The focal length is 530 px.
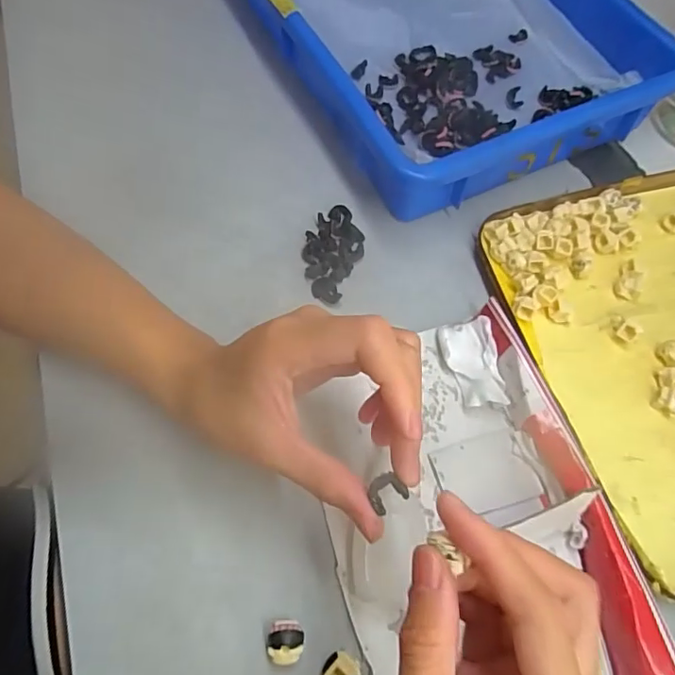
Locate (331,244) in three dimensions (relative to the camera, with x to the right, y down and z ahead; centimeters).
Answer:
(-0.3, -6.5, 34.8)

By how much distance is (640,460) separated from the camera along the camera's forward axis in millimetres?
301

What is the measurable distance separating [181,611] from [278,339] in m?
0.153

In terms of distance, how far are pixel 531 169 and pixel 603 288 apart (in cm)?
10.3

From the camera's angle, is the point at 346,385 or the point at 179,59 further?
the point at 179,59

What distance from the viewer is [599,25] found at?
1.312 ft

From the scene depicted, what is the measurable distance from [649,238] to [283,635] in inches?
13.30

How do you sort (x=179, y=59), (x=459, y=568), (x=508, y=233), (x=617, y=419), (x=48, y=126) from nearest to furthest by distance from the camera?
(x=459, y=568) < (x=617, y=419) < (x=508, y=233) < (x=48, y=126) < (x=179, y=59)

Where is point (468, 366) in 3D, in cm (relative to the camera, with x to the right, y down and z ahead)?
(7.7, 1.4, 31.1)

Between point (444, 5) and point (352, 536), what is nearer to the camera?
point (352, 536)

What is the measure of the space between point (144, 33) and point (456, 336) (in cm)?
37.5

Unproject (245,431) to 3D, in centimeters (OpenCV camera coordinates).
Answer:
(-3.8, 3.8, 22.8)

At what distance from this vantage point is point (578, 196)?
1.176 feet

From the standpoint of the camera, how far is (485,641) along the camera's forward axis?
0.203m

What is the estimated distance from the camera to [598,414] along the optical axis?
311 mm

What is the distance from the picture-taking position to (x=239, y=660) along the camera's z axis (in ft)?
0.855

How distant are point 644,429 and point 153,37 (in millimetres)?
475

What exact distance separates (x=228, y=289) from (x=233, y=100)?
0.168m

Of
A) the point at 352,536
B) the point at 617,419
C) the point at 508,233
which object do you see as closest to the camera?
the point at 352,536

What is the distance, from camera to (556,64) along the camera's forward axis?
16.48 inches

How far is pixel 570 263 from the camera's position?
0.346 metres

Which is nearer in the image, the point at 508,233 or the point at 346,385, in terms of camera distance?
the point at 346,385

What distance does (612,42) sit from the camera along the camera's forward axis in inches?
15.59
